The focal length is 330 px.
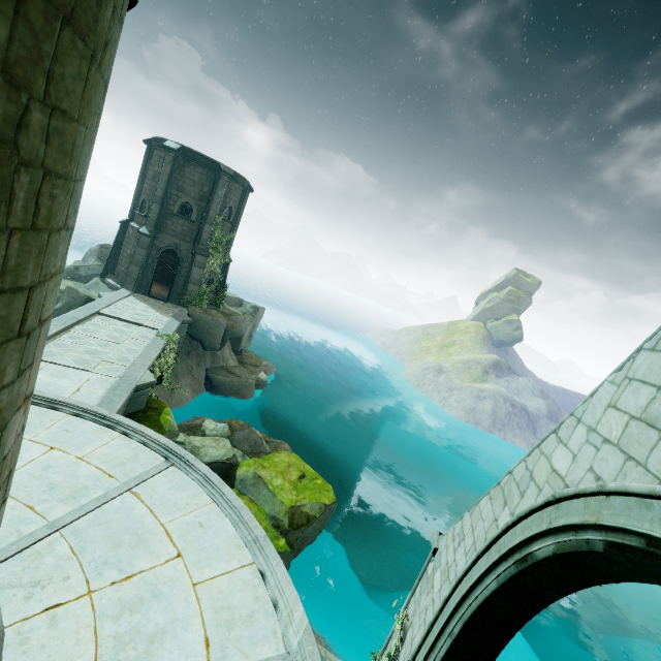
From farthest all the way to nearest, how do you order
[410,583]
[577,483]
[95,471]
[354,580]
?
[410,583], [354,580], [95,471], [577,483]

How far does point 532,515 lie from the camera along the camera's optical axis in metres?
3.63

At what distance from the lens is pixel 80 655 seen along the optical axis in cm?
445

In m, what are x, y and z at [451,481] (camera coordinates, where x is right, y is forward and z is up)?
(12.62, 34.38, -15.74)

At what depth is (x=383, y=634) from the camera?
41.7 feet

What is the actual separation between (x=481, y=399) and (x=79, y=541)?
146 feet

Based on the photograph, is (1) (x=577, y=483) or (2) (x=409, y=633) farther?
(2) (x=409, y=633)

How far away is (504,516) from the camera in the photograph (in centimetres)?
431

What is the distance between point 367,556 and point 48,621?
73.4 ft

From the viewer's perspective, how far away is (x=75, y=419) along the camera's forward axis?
8641mm

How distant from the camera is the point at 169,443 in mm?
8844

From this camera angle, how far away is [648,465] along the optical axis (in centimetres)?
245

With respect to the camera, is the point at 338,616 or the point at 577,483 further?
the point at 338,616

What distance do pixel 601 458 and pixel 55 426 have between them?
10.7 m

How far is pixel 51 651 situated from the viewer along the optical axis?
438 centimetres

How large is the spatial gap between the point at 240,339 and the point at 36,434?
2214 centimetres

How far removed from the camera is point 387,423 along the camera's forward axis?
40.0m

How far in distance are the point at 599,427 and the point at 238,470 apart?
488 inches

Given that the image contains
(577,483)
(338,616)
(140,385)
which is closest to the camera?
(577,483)

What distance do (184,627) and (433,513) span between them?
31.0 m

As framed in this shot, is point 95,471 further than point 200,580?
Yes

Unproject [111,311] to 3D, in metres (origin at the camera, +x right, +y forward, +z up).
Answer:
(-11.15, 16.80, 0.97)

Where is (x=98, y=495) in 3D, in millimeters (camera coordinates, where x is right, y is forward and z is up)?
(-4782, 6816, -3398)
